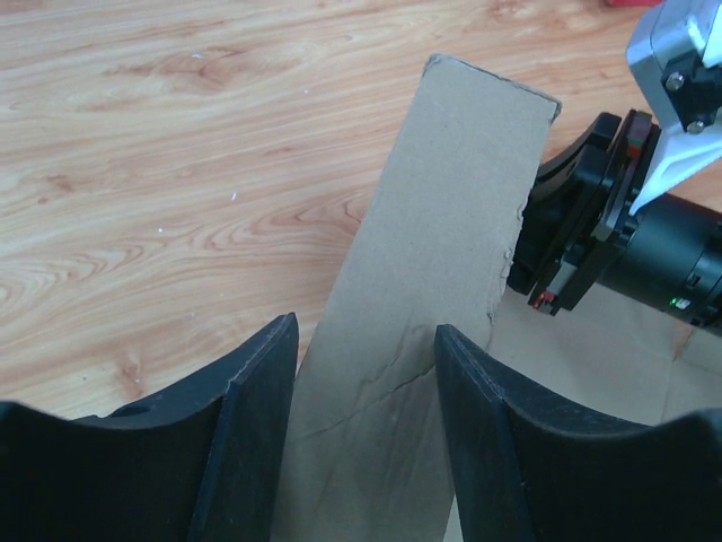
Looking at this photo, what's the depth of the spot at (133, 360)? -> 0.318 m
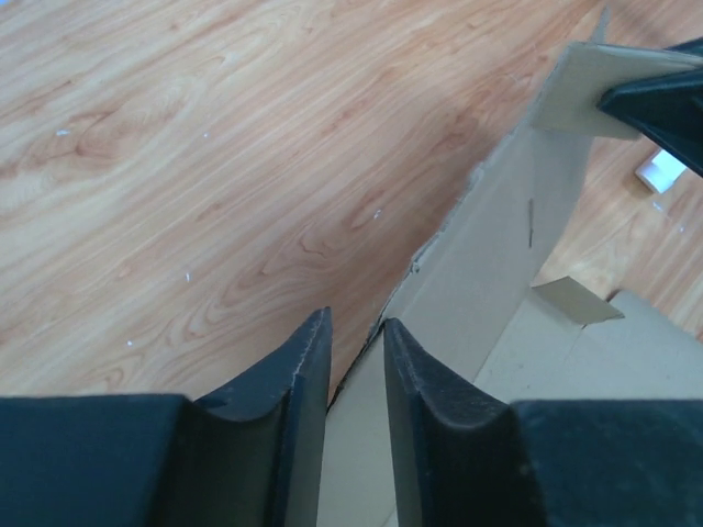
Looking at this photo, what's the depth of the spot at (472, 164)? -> 0.404 m
